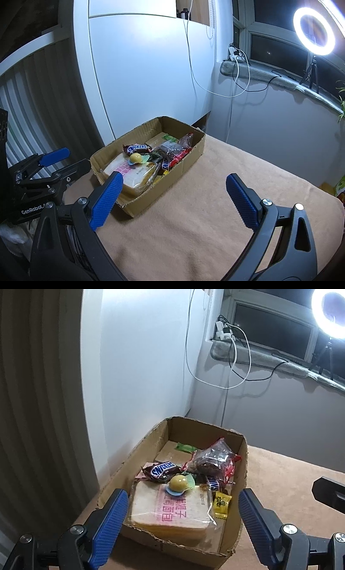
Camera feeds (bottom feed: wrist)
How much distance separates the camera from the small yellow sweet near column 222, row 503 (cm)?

Around 26.8 centimetres

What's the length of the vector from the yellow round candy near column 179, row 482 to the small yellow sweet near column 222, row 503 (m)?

Around 0.081 metres

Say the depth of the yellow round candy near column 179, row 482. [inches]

Around 9.7 inches

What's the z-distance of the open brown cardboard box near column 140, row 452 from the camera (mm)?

Around 300 millimetres

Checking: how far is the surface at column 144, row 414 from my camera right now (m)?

Around 0.413 metres

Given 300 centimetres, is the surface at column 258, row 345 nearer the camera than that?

Yep

